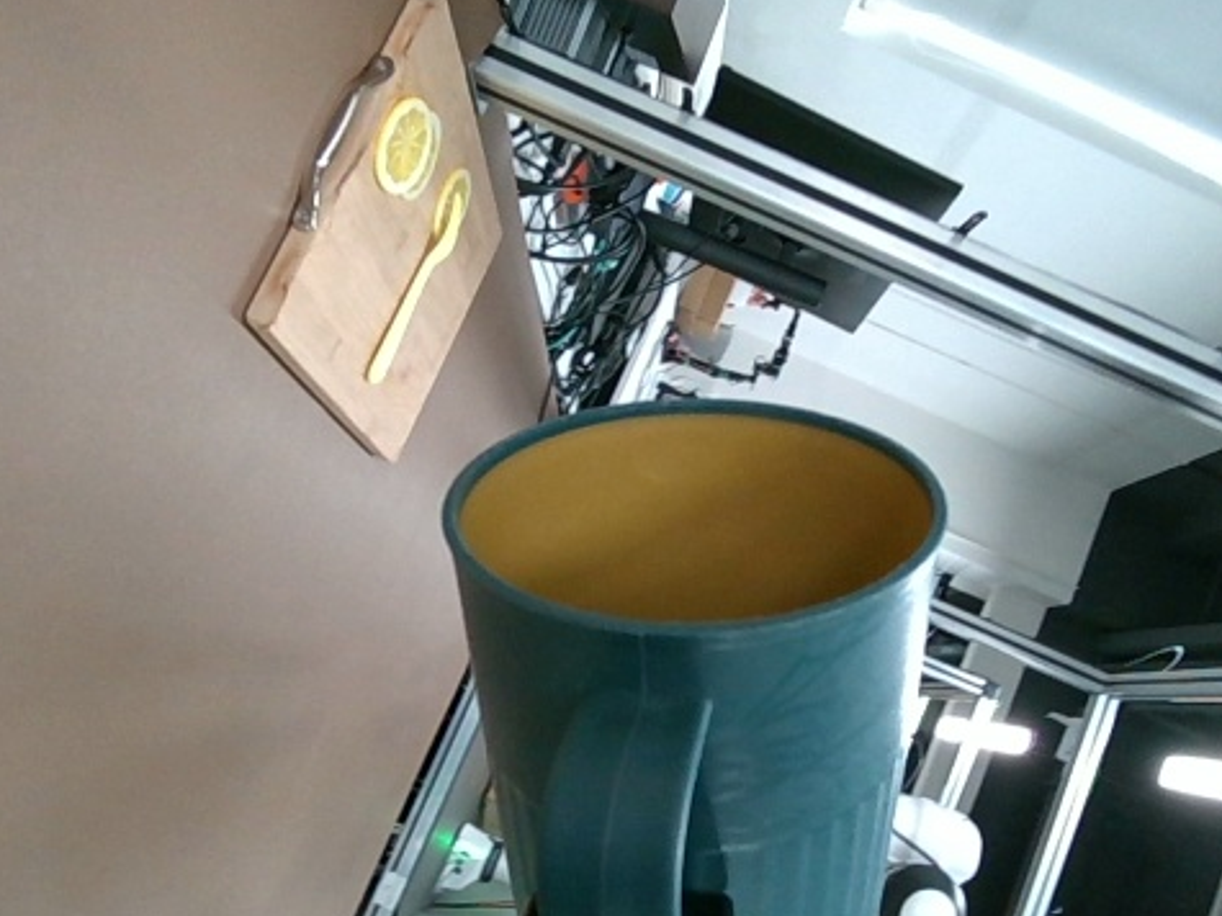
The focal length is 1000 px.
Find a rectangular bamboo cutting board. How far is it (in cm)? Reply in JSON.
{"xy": [335, 279], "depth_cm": 62.5}
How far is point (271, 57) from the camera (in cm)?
48.4
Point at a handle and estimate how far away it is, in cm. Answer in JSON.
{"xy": [626, 760], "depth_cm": 12.2}
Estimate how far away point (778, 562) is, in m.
0.196
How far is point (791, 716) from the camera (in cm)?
13.2
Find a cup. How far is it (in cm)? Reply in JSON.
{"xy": [695, 585], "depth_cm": 19.7}
